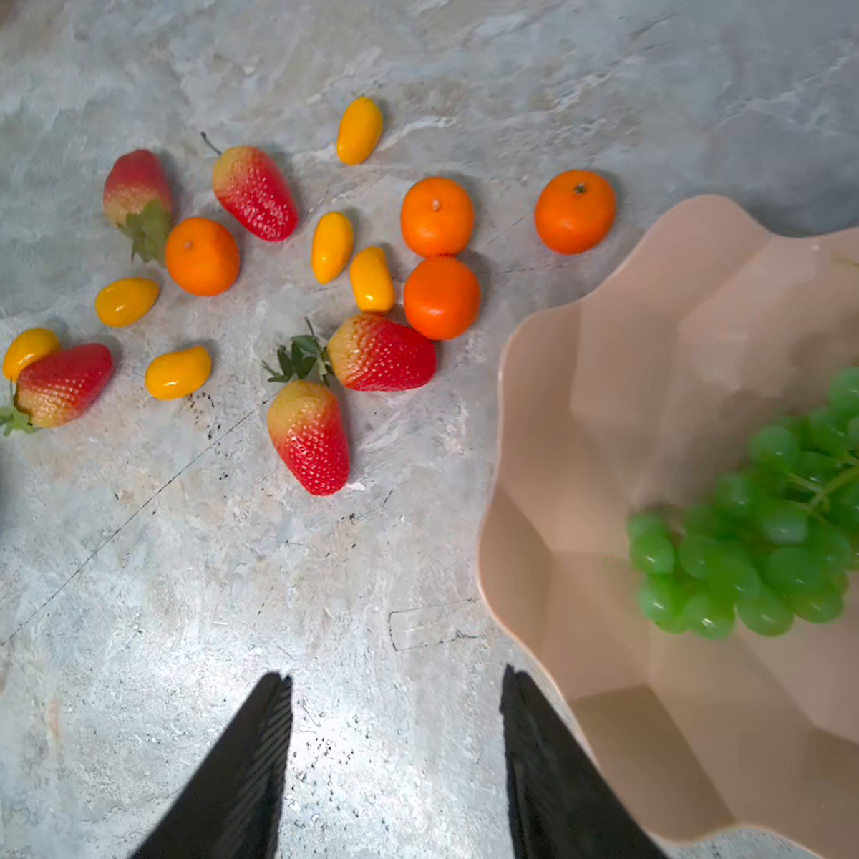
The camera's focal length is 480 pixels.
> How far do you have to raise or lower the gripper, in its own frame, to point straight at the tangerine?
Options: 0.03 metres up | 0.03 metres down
0.03 metres up
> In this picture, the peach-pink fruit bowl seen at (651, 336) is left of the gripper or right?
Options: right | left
right
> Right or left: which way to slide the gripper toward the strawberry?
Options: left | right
left
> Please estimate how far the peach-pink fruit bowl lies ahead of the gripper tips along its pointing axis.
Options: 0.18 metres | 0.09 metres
0.18 metres
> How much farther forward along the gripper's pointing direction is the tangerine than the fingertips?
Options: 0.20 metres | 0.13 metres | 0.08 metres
0.20 metres
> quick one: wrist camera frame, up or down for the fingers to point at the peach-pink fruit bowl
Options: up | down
up
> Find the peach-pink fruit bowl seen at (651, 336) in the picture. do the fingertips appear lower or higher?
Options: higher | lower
lower
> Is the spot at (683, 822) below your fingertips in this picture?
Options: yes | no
yes
